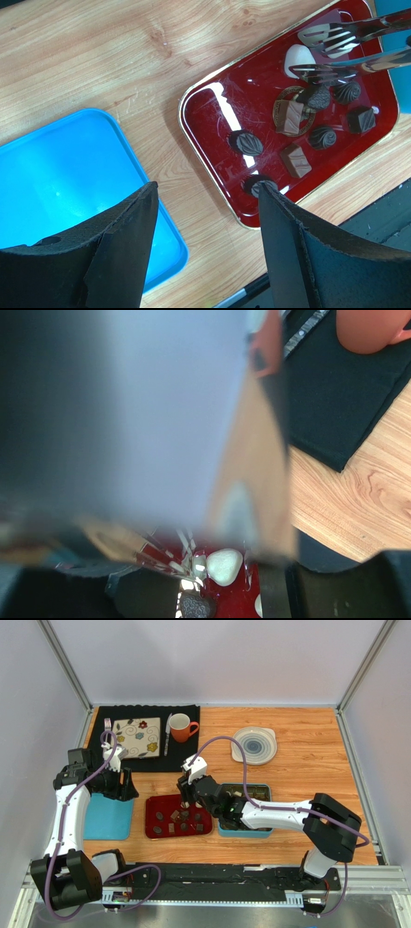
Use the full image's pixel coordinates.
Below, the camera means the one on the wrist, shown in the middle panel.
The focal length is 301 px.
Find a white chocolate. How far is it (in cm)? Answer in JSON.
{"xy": [224, 566], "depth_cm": 25.9}
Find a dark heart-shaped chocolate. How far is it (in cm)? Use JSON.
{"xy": [196, 609], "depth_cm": 24.3}
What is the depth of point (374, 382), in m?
0.32
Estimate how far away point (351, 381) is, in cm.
32.7
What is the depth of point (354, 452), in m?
0.29
